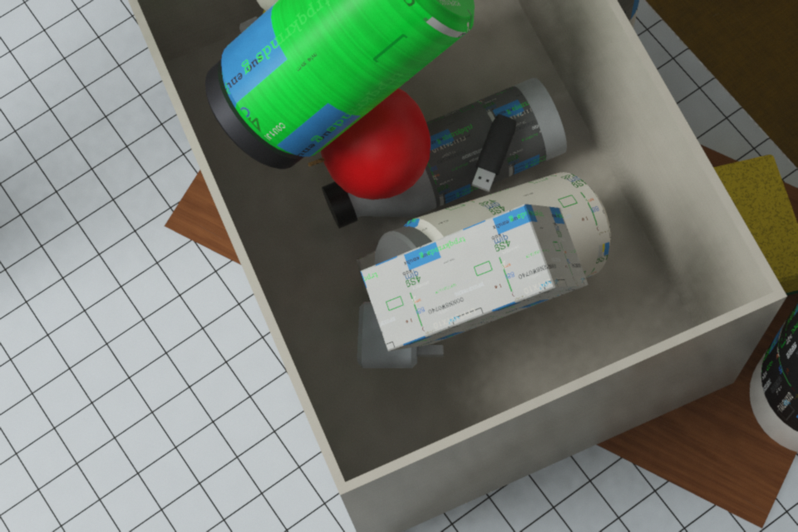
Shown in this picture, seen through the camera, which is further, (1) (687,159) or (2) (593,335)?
(2) (593,335)

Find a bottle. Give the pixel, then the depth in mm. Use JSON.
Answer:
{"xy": [464, 151], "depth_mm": 931}

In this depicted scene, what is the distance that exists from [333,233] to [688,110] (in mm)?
260

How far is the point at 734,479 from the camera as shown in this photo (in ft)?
2.967

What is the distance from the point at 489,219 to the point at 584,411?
14.0 cm

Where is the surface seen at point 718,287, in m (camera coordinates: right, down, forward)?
(0.191, 0.013, 0.857)

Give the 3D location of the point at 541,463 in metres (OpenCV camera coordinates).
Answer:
(0.089, 0.123, 0.896)

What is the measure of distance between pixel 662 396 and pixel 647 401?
12 mm

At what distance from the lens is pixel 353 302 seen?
95.5cm

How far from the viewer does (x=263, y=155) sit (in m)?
0.830

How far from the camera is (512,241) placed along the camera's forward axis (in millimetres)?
734

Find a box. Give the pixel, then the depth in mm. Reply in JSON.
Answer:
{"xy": [474, 277], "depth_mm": 742}

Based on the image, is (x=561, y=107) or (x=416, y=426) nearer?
(x=416, y=426)

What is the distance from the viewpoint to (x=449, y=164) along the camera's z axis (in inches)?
36.65

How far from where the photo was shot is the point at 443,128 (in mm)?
938

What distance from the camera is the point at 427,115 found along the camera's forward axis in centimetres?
100.0

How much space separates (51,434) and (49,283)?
106 millimetres

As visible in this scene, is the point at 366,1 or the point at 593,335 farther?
the point at 593,335

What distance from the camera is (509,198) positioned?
0.871m
